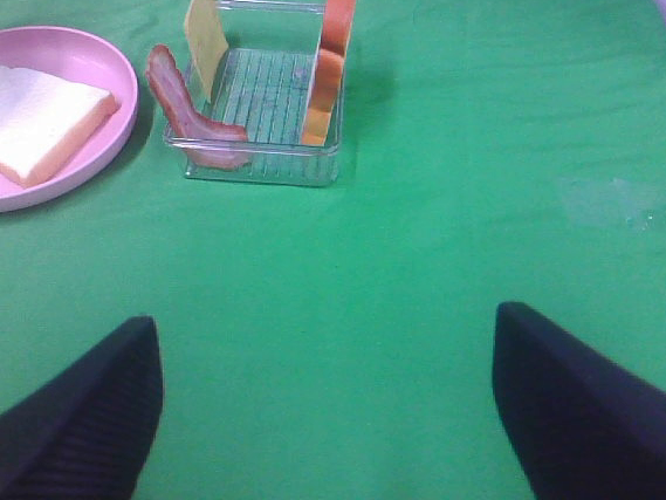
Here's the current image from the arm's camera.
Relative to the gripper, the bread slice at pixel <18, 122> is on the left.
The axial distance from the jaws to the bacon strip at pixel <163, 75> is 33 cm.
Compared with the jaws, the bacon strip at pixel <163, 75> is off to the left.
The forward offset of the bread slice at pixel <18, 122> from the gripper's fingertips along the tool axis is 36 cm.
